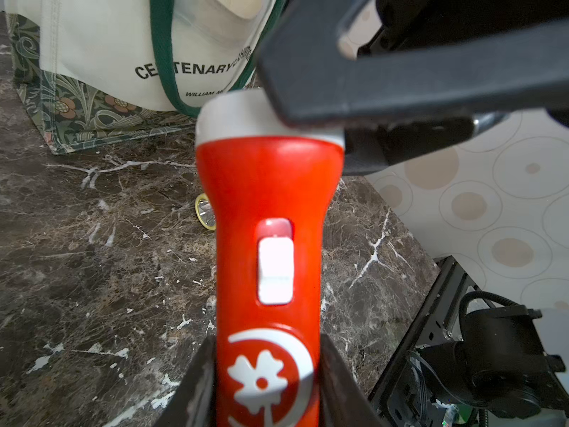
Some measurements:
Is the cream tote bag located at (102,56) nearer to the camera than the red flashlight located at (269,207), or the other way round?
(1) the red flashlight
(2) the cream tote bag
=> (1)
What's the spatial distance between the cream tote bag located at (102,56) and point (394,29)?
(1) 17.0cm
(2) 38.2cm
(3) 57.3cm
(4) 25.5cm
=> (4)
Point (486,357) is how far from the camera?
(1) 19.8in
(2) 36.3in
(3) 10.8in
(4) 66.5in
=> (3)
